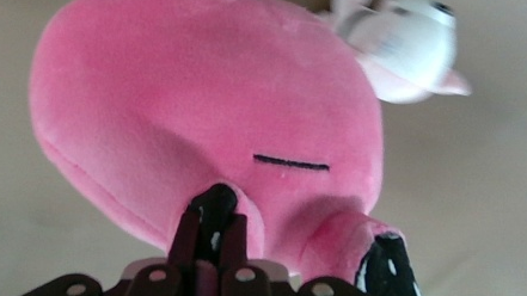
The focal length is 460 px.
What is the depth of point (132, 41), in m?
0.186
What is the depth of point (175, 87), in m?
0.176
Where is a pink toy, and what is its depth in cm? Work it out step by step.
Location: (178, 84)
Opposite edges: (32, 67), (381, 170)
Apparent size = √((381 - 32)² + (170 - 67)²) = 364 px
Real size ≈ 14.9 cm
Depth = focal length × real size / apparent size = 460 × 14.9 / 364 = 18.8 cm
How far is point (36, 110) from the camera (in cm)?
18.4
